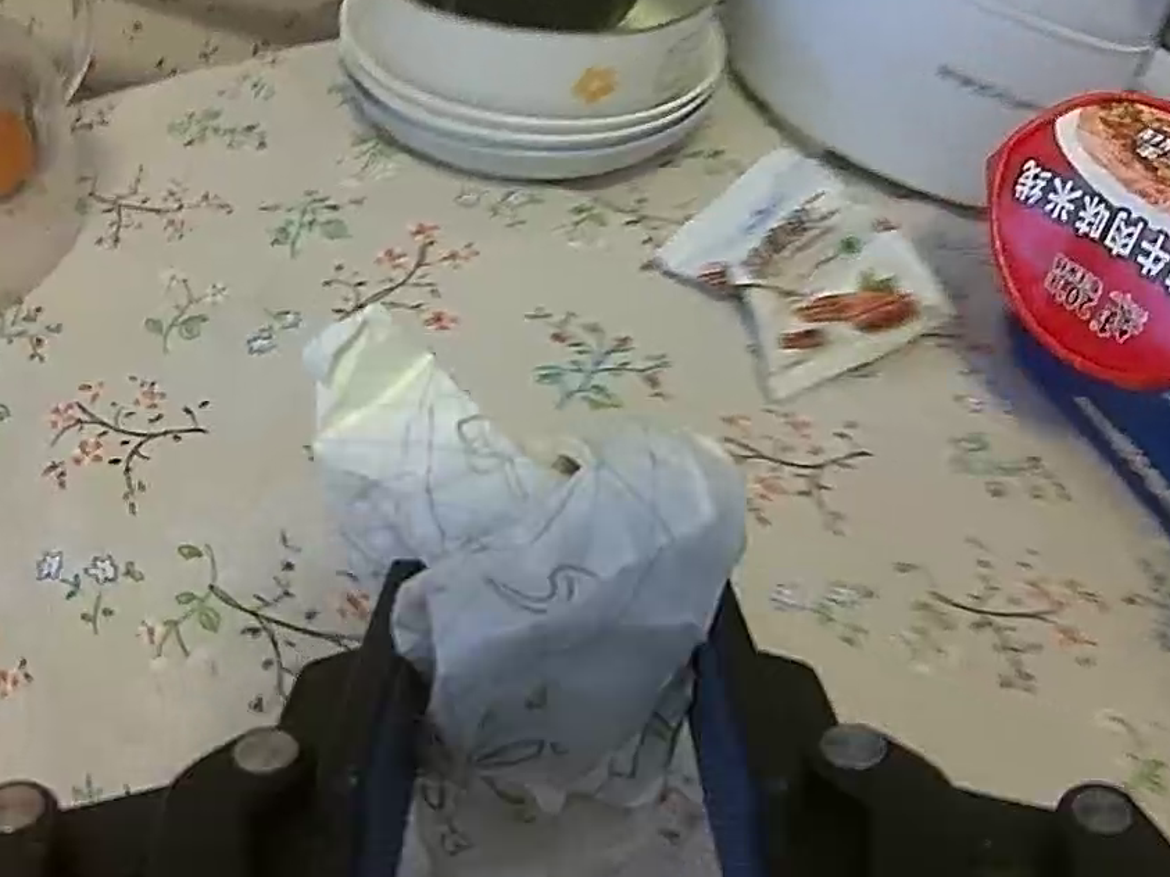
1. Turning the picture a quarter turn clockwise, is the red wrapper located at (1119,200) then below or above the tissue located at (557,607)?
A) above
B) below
B)
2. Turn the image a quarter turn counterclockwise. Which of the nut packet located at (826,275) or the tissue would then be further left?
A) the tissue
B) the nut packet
B)
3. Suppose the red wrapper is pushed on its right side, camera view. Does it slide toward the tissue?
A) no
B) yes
B)
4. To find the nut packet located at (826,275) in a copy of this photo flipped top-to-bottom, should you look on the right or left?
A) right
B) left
A)
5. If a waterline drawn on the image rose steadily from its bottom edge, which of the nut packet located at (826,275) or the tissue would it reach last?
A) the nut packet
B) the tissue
A)
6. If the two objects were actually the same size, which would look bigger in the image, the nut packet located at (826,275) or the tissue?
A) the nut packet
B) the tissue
B)
